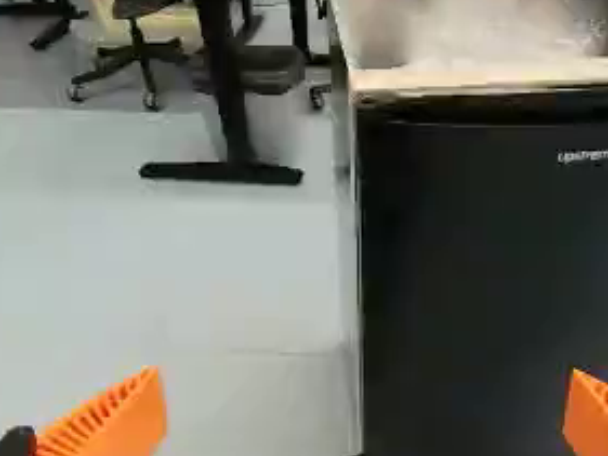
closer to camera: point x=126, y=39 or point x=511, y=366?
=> Point x=511, y=366
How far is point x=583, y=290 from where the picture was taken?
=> 0.61 m
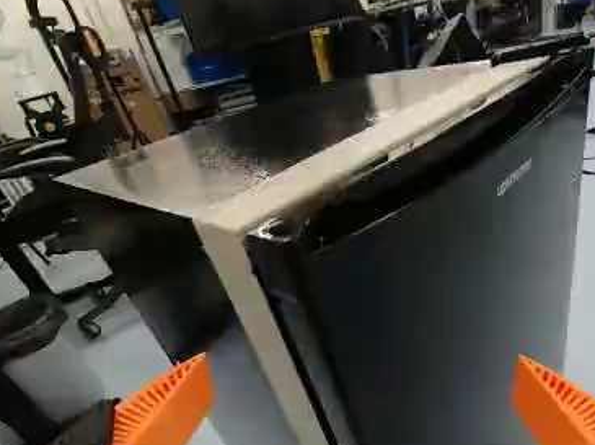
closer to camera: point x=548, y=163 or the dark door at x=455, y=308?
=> The dark door at x=455, y=308
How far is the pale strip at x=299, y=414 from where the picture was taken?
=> 0.27 m
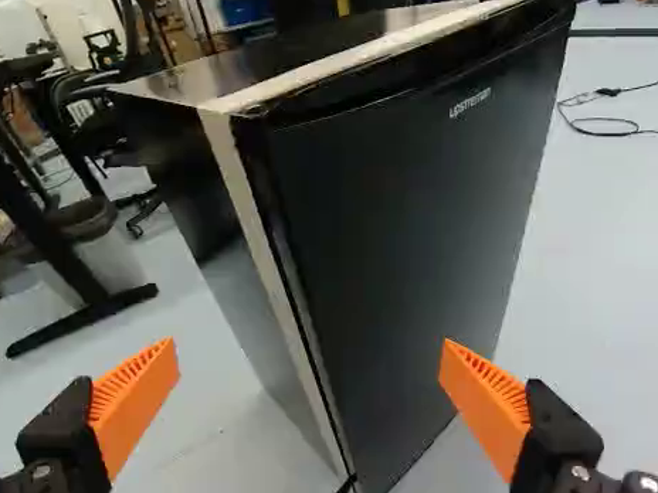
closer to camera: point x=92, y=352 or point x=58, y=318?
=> Point x=92, y=352
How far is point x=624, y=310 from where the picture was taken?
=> 0.97 m
